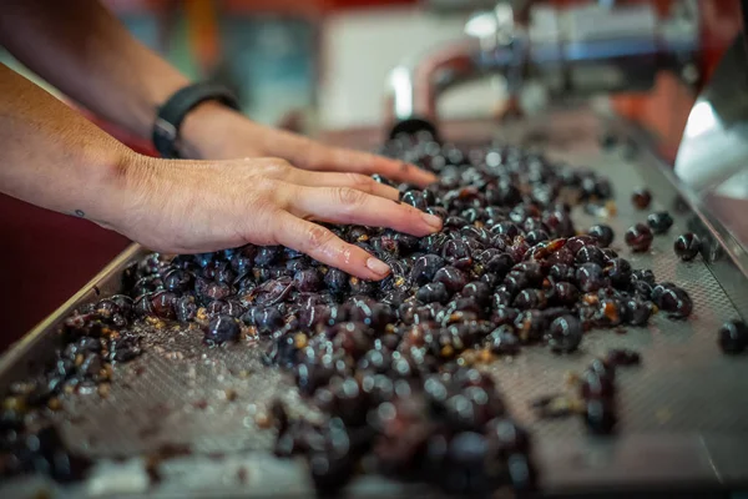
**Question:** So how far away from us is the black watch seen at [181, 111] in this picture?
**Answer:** 67.3cm

